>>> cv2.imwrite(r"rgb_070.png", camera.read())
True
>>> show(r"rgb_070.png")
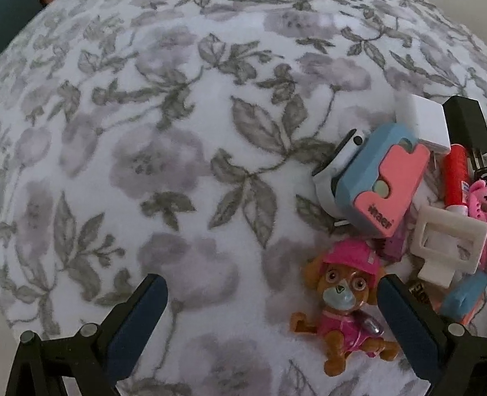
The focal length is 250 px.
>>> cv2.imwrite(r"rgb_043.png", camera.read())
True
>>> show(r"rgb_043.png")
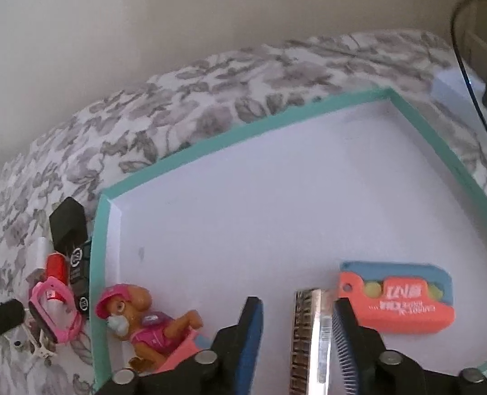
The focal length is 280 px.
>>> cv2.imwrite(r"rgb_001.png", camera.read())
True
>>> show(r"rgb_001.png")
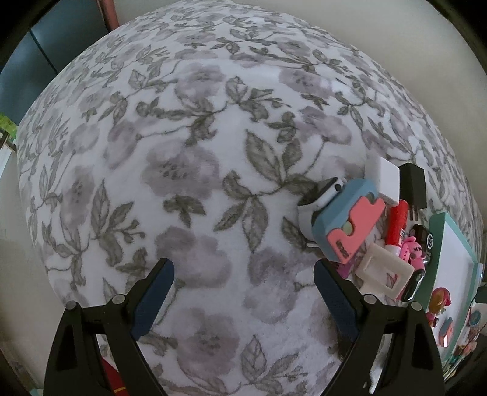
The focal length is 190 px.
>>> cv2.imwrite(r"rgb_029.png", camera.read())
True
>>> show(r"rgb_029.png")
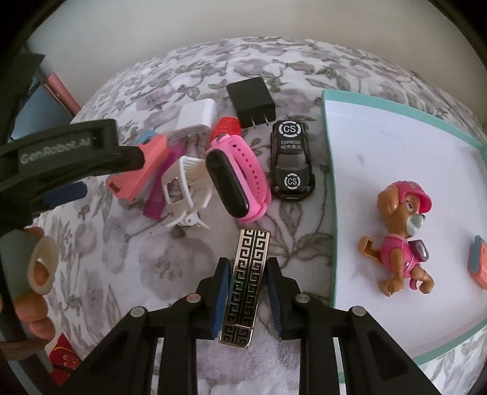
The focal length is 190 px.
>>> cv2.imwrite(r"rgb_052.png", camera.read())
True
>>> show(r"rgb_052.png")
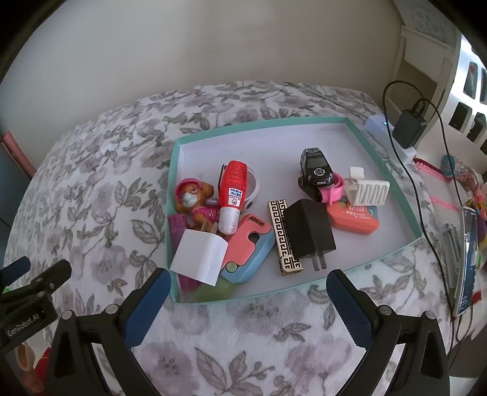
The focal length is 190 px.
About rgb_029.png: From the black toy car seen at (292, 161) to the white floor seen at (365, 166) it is 69 mm.
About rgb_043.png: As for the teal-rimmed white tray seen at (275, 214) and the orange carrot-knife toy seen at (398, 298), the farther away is the teal-rimmed white tray.
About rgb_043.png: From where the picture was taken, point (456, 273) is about 135 mm away.
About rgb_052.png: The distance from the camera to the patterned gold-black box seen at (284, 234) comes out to 182 mm.
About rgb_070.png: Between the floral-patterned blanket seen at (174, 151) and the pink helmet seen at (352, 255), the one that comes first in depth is the pink helmet.
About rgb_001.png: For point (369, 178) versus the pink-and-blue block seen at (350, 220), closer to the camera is the pink-and-blue block seen at (350, 220).
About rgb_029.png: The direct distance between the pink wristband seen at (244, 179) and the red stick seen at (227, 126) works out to 73 mm.
